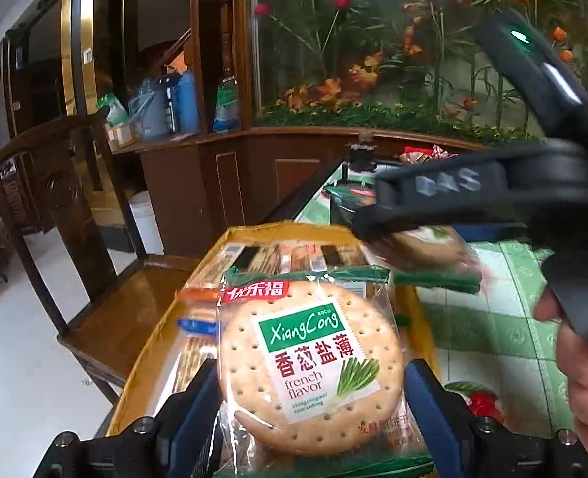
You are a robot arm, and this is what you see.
Where in the image do you see a yellow tray, and how far from the camera (in millimeters)?
=> (131, 395), 155 millimeters
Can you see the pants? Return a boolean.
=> false
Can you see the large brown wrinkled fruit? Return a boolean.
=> false
Locate the wooden chair with one point.
=> (72, 247)
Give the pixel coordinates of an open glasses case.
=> no open glasses case visible
